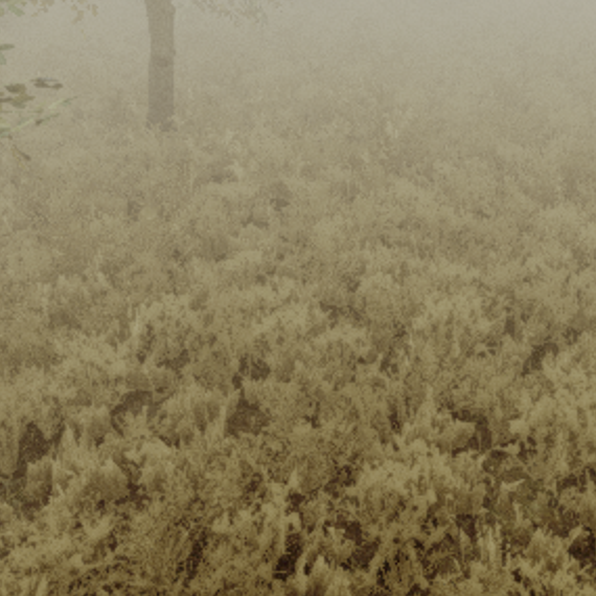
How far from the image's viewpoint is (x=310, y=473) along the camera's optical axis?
498 cm

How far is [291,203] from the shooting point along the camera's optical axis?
800cm

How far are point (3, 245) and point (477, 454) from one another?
5.56 metres

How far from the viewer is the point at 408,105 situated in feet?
35.9

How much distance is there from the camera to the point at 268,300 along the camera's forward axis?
20.8 ft

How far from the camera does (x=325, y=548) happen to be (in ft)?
15.3

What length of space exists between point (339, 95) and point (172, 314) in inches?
233

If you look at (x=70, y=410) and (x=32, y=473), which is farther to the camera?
(x=70, y=410)

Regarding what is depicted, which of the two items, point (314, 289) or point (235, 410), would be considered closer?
point (235, 410)

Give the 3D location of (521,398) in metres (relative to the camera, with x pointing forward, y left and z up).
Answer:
(4.86, -1.61, -0.69)

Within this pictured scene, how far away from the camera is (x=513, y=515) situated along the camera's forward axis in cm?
483

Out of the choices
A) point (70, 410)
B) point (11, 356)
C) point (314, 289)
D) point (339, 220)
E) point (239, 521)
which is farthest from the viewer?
point (339, 220)

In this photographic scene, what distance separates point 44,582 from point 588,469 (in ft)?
11.1

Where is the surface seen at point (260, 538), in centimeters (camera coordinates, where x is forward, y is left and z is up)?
(409, 17, -125)

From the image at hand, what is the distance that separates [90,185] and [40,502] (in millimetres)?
4620

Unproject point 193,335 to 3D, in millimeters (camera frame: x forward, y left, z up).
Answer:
(6248, 873, -266)

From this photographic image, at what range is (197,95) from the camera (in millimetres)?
11022

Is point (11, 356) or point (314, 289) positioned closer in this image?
point (11, 356)

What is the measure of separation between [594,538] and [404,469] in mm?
1376

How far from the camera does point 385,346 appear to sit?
6.13m

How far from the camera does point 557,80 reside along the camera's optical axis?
11542 mm

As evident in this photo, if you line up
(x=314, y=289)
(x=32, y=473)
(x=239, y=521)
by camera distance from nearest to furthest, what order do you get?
(x=239, y=521), (x=32, y=473), (x=314, y=289)

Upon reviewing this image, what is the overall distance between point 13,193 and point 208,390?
427cm
